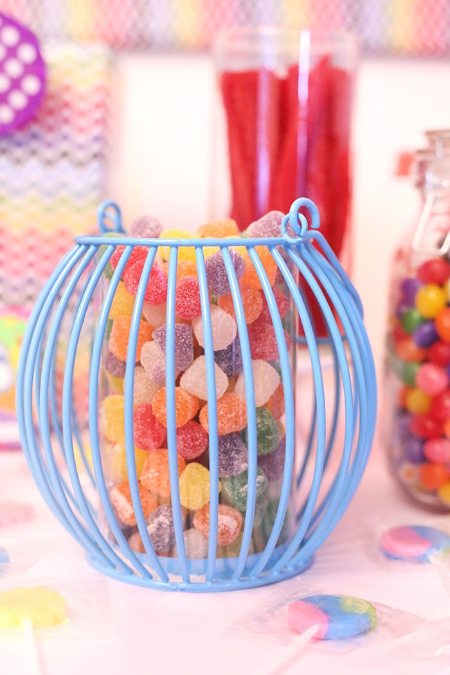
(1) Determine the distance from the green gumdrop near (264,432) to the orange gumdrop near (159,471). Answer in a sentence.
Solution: The actual distance between the green gumdrop near (264,432) and the orange gumdrop near (159,471) is close to 5.0 cm.
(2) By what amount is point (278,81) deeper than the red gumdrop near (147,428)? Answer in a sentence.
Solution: Depth-wise, point (278,81) exceeds the red gumdrop near (147,428) by 17.1 cm.
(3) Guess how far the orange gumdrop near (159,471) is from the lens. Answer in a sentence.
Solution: In this image, the depth of the orange gumdrop near (159,471) is roughly 49.1 cm.
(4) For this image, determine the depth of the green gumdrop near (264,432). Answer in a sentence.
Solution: The camera is separated from the green gumdrop near (264,432) by 49.7 cm.
